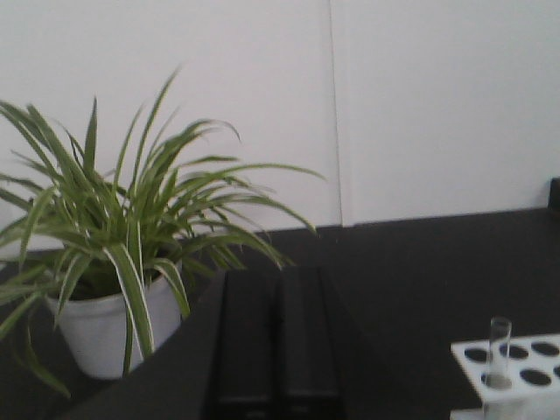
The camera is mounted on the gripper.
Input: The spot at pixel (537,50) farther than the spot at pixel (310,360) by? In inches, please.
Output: Approximately 30.0 inches.
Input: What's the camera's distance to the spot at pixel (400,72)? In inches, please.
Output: Approximately 33.6 inches.
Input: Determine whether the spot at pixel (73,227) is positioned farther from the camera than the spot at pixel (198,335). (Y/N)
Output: Y.
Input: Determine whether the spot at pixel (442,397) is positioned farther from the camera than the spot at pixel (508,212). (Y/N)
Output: N.
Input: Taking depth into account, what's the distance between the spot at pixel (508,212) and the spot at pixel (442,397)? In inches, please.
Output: Approximately 23.2 inches.
